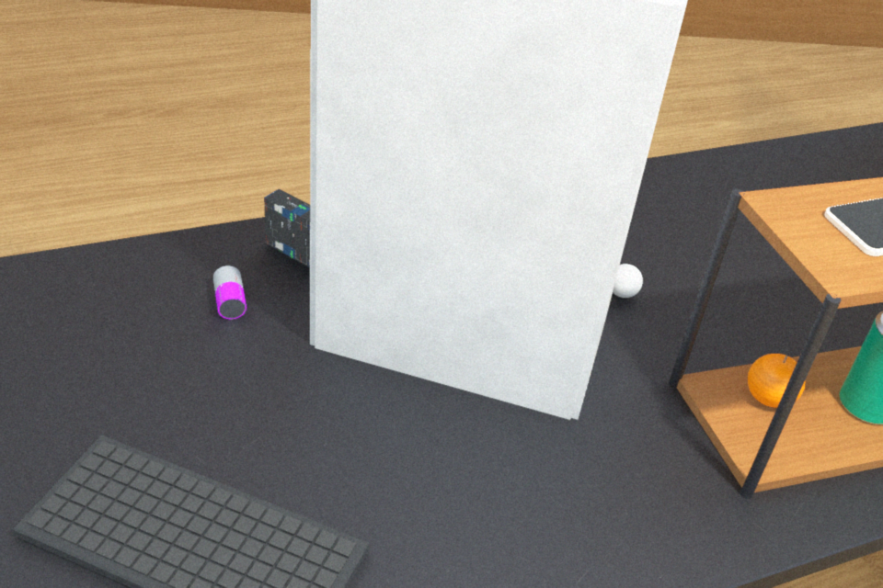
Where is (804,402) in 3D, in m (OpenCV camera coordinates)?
(0.413, 0.124, 1.127)

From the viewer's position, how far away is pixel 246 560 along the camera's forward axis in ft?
2.949

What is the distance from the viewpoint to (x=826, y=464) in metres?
1.057

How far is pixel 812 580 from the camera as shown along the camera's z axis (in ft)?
6.813

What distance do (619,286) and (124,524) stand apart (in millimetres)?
650

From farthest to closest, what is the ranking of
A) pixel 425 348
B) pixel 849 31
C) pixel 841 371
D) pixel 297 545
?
pixel 849 31
pixel 841 371
pixel 425 348
pixel 297 545

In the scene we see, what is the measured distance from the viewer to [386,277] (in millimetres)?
1047

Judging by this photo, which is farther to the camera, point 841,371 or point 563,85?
point 841,371

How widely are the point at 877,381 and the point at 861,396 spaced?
0.030 metres

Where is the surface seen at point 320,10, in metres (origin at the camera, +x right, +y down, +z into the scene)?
(-0.108, -0.253, 0.882)

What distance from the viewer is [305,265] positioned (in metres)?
1.260

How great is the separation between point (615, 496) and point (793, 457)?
20.6 centimetres

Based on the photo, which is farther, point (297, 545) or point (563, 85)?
point (297, 545)

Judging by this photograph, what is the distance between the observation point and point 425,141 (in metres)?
0.931

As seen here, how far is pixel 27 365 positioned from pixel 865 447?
923 mm

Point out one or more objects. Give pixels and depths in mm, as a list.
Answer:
- box (288, 225): 1241 mm
- battery (229, 292): 1157 mm

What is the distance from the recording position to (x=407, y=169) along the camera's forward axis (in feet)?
3.138

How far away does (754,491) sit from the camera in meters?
1.023
